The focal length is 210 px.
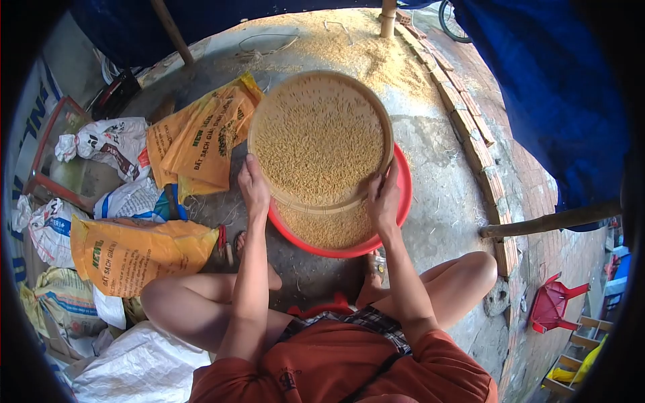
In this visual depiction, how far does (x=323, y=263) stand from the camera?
67.8 centimetres

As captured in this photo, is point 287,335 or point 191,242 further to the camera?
point 191,242

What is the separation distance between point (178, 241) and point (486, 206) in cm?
122.8

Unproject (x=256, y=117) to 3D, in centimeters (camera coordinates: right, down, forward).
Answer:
(-11.8, -15.3, 34.6)

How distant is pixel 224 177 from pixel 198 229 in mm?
207

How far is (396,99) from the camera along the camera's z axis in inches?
34.44

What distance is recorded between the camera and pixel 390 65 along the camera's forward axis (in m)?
0.892

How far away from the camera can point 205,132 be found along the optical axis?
0.706 m

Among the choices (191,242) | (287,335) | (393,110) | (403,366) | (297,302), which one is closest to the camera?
(403,366)

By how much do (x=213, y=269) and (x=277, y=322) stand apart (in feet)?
1.286

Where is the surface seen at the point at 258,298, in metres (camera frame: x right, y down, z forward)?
(-0.116, 0.183, 0.342)

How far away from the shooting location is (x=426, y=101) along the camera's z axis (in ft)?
2.891

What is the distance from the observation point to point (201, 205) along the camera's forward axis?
701 mm

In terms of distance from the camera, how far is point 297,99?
351 mm

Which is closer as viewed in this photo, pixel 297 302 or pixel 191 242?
pixel 191 242

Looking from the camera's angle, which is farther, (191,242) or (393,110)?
(393,110)

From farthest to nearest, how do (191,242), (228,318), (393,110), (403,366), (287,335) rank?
(393,110) → (191,242) → (287,335) → (228,318) → (403,366)

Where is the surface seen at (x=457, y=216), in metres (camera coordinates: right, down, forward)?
(0.584, 0.068, 0.736)

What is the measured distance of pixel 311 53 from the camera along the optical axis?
934mm

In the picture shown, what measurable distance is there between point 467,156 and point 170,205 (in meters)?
1.356

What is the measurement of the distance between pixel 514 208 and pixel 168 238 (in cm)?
150.1

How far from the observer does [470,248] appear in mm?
696

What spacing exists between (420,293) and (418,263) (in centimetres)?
39.8
